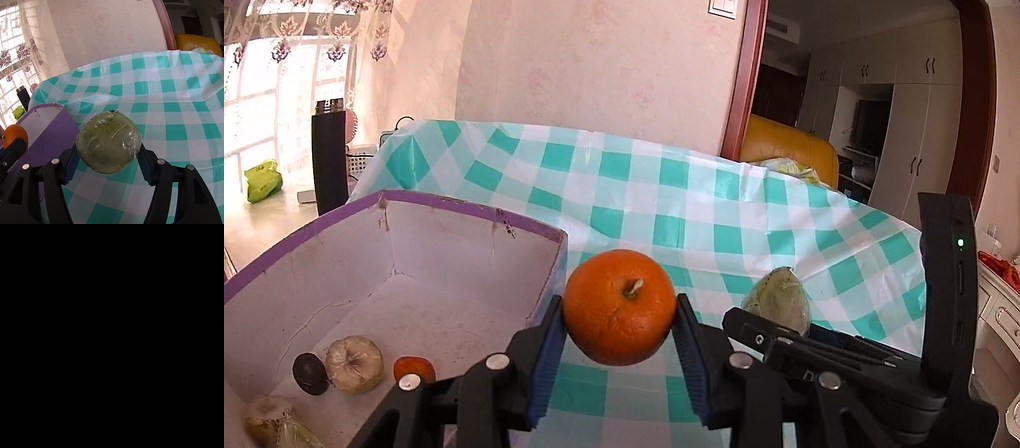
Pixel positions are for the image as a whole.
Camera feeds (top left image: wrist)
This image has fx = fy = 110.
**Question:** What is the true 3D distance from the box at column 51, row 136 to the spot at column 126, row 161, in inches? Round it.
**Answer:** Best guess: 7 inches.

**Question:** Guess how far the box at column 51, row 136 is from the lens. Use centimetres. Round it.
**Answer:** About 20 centimetres from the camera.

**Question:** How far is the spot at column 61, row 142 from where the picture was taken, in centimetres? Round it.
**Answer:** About 22 centimetres.

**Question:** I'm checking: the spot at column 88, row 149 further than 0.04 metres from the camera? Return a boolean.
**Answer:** true

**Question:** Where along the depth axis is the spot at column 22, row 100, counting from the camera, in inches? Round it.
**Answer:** 17 inches or so.

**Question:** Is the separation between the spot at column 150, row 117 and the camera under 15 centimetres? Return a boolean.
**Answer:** false

